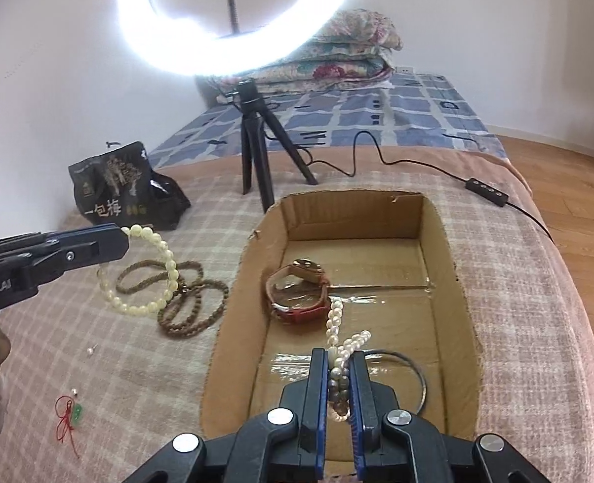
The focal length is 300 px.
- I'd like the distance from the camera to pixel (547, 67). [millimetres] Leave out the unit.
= 995
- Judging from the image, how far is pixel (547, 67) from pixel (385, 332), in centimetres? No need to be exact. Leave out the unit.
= 176
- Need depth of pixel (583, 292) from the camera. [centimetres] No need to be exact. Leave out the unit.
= 55
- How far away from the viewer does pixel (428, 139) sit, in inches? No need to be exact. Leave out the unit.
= 23
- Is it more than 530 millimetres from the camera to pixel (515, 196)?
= no
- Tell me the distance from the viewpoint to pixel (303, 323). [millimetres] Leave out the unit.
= 274
